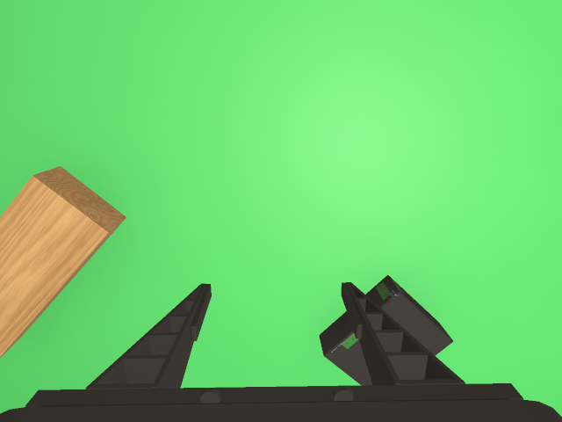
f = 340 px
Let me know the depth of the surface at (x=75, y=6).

Approximately 16.1 centimeters.

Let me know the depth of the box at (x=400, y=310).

Approximately 19.8 centimeters.

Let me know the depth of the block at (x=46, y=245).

Approximately 17.3 centimeters.

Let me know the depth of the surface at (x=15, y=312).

Approximately 18.4 centimeters.

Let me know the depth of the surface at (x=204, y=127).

Approximately 18.1 centimeters.

